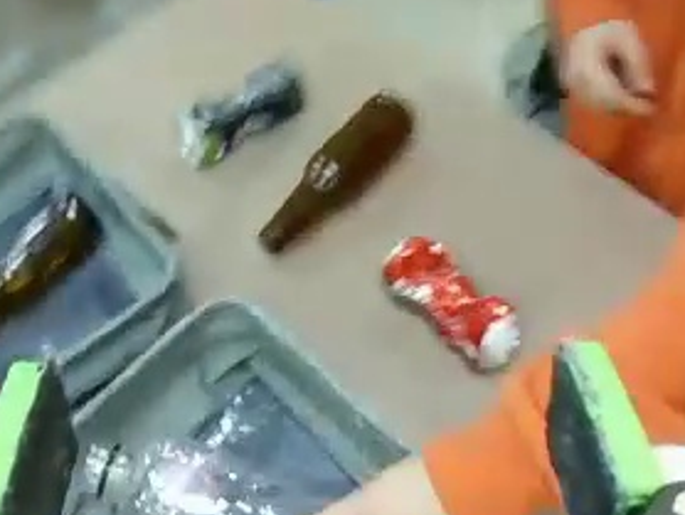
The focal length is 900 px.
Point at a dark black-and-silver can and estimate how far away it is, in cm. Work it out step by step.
Location: (242, 112)
Edges: (181, 149), (298, 77)
Size in pixels = sqrt((298 - 181)^2 + (149 - 77)^2) = 137 px
True size ≈ 13.8 cm
Distance from the camera = focal length * true size / size in pixels = 900 * 13.8 / 137 = 90.7 cm
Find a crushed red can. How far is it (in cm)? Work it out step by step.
Location: (454, 301)
Edges: (432, 326), (471, 282)
Size in pixels = sqrt((471 - 432)^2 + (326 - 282)^2) = 59 px
True size ≈ 4.7 cm
Distance from the camera = focal length * true size / size in pixels = 900 * 4.7 / 59 = 71.7 cm
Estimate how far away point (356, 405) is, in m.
0.586
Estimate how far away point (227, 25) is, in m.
1.039
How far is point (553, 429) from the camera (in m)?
0.135
